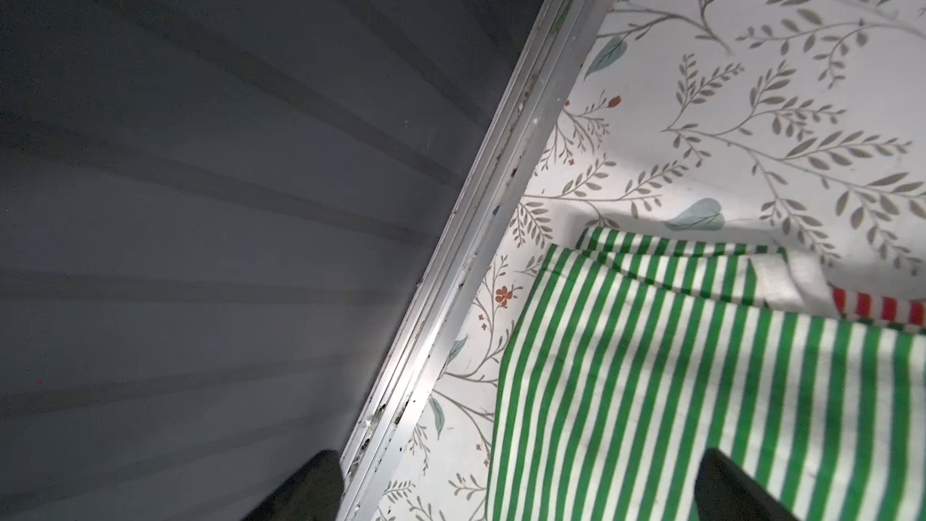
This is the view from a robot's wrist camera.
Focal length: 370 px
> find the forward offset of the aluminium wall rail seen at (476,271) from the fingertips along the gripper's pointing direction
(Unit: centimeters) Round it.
19 cm
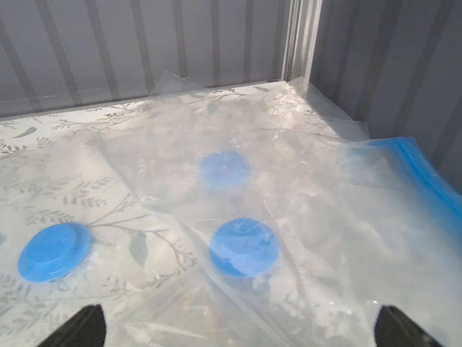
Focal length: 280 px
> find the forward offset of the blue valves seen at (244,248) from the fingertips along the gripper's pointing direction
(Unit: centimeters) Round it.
12 cm
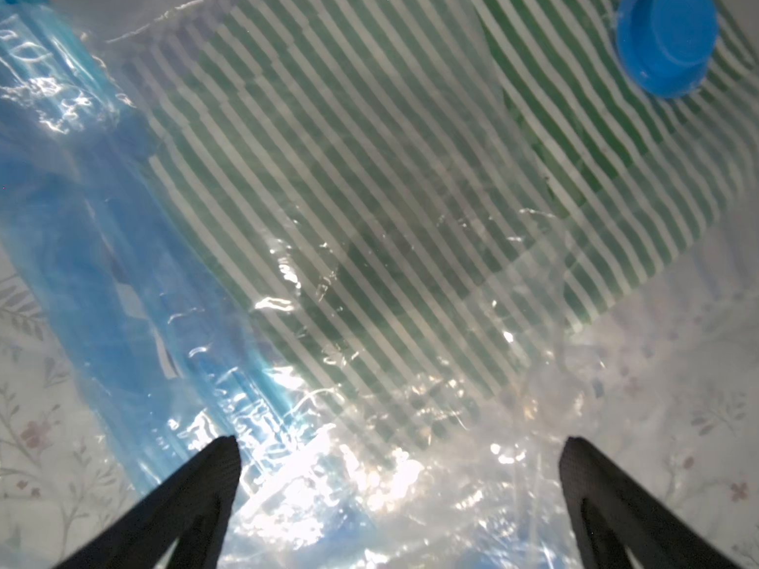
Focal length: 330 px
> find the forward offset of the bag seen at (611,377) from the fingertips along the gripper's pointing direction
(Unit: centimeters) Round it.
8 cm
